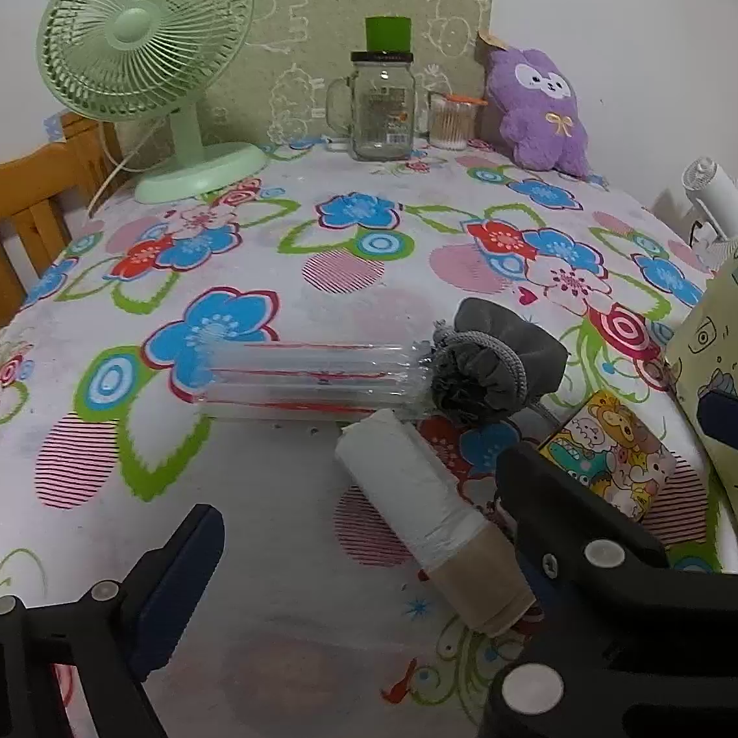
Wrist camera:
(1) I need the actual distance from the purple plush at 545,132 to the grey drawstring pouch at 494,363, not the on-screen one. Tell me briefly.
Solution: I get 17.5 inches.
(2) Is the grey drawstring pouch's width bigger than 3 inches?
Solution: no
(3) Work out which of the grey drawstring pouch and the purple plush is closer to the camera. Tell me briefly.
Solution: The grey drawstring pouch, by the look of it.
